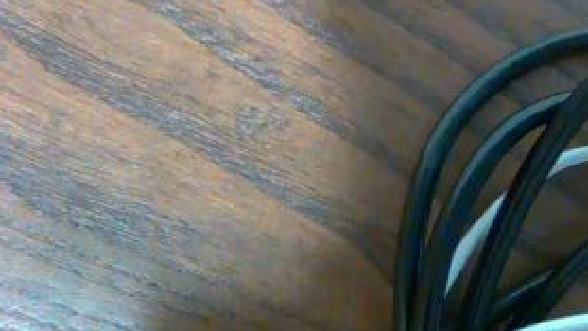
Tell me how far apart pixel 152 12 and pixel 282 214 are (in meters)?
0.040

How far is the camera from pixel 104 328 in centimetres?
10.3

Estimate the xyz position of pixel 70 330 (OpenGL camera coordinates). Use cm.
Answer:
(-3.4, -2.6, -10.3)

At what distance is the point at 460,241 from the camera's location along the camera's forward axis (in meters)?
0.105

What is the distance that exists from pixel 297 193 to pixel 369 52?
0.095 ft

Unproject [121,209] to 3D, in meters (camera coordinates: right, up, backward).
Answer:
(-0.027, -0.007, -0.107)

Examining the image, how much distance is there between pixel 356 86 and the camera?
11.2 centimetres

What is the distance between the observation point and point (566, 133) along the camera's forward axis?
101 millimetres

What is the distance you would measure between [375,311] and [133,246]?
4.1 cm

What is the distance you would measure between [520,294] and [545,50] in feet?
0.153

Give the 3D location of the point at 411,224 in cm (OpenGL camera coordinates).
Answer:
(2.0, -1.0, -10.5)

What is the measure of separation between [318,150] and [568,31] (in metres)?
0.055

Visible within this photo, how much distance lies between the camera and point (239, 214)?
10.7 centimetres

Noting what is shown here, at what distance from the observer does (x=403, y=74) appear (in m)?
0.112

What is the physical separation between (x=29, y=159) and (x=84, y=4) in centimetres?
2.7

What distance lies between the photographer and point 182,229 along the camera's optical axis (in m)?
0.106

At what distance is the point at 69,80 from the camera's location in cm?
11.0

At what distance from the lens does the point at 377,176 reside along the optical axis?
0.109 meters
